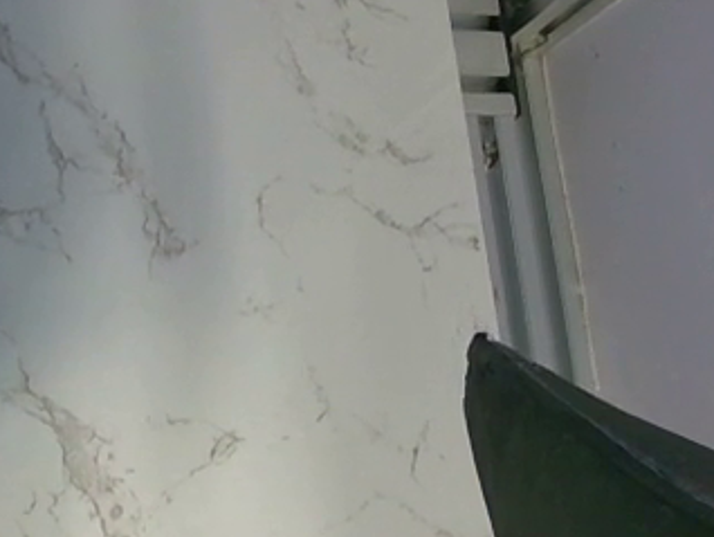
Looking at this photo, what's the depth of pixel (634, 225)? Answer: That's 15.2 in.
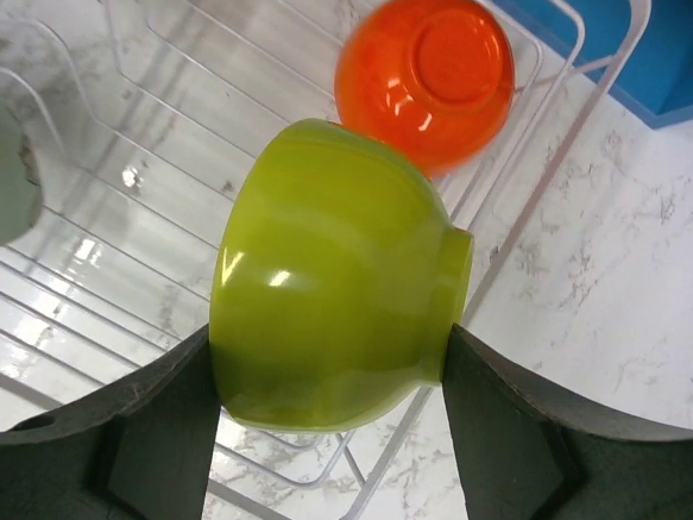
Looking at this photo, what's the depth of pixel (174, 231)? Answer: That's 11.9 in.
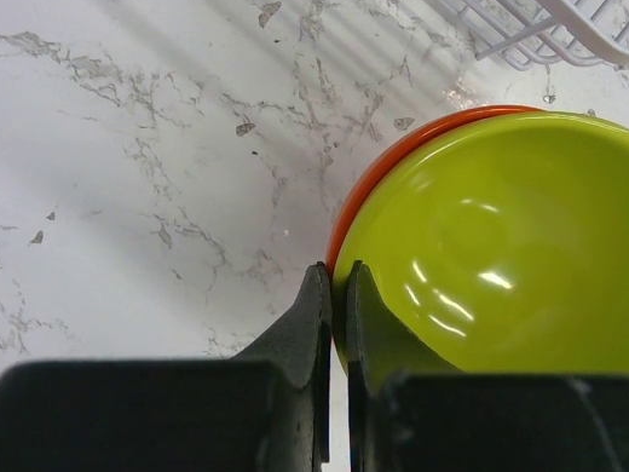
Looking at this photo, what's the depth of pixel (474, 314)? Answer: That's 6.7 in.
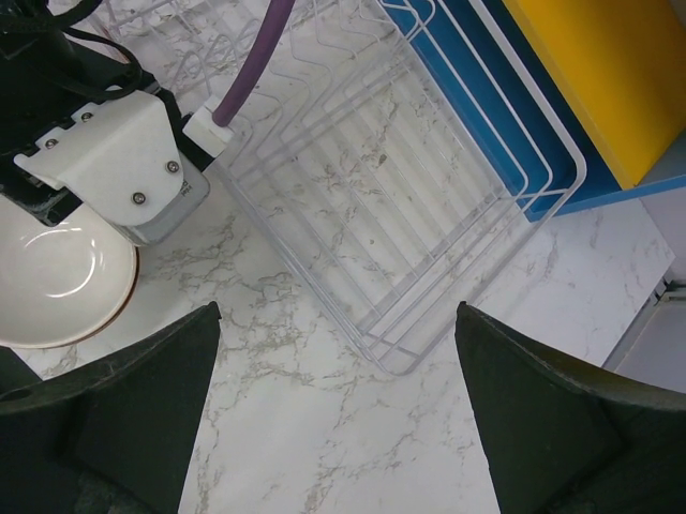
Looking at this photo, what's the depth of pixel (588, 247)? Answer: That's 22.7 in.
